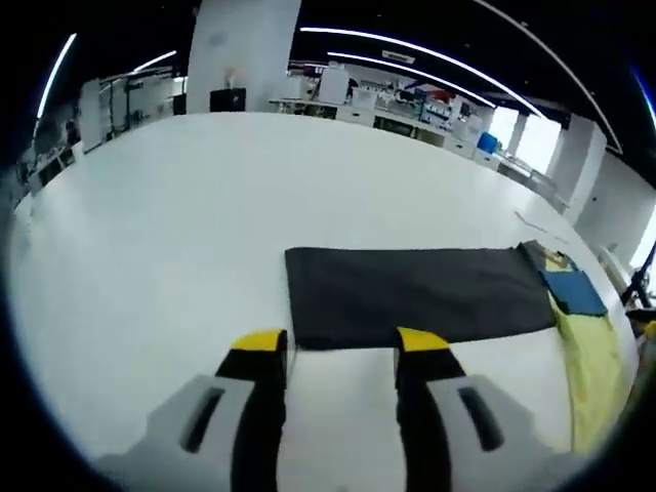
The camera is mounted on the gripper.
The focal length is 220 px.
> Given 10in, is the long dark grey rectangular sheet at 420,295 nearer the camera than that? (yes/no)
Yes.
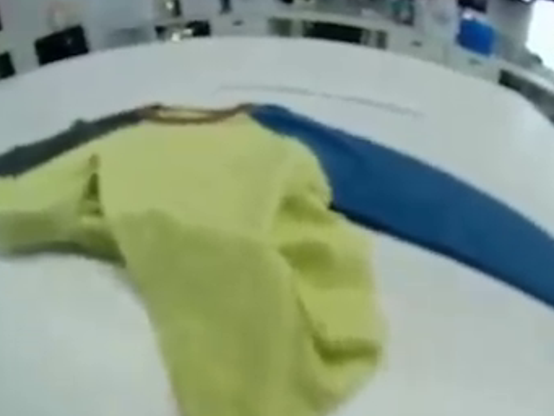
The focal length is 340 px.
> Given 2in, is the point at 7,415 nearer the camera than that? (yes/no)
No.
